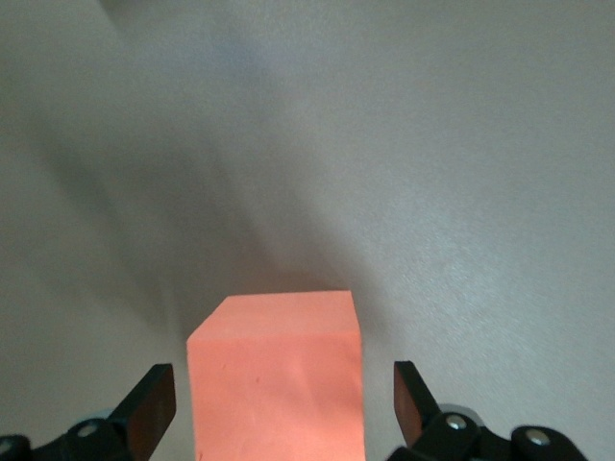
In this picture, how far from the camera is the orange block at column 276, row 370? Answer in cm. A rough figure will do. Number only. 13
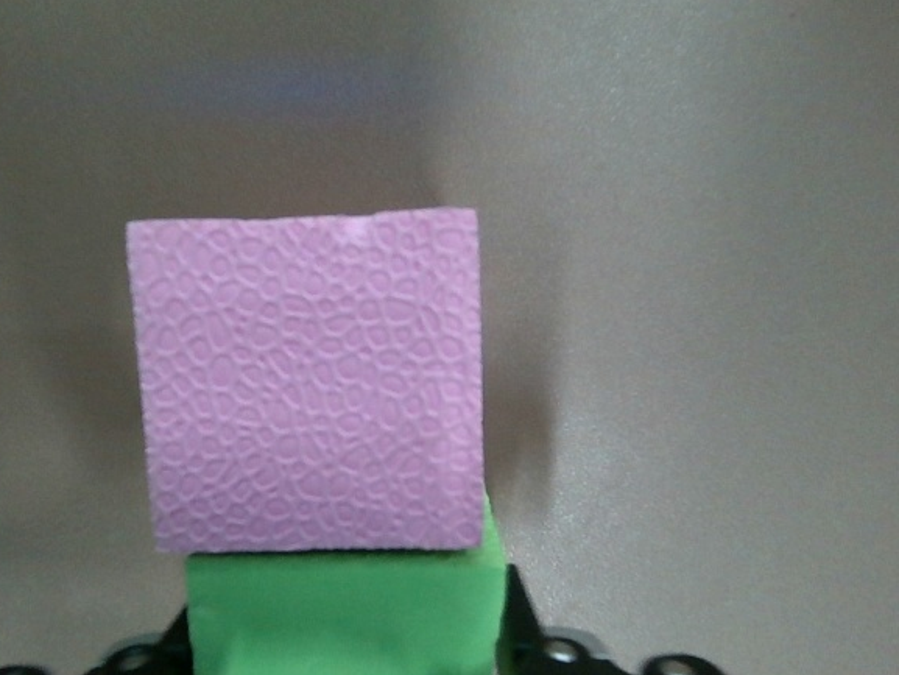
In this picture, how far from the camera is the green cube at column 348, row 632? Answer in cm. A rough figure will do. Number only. 11
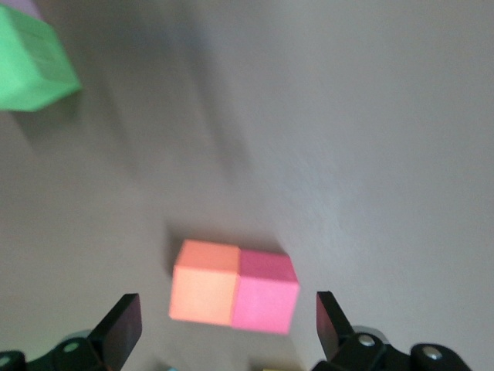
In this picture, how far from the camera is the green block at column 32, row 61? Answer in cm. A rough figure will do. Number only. 24
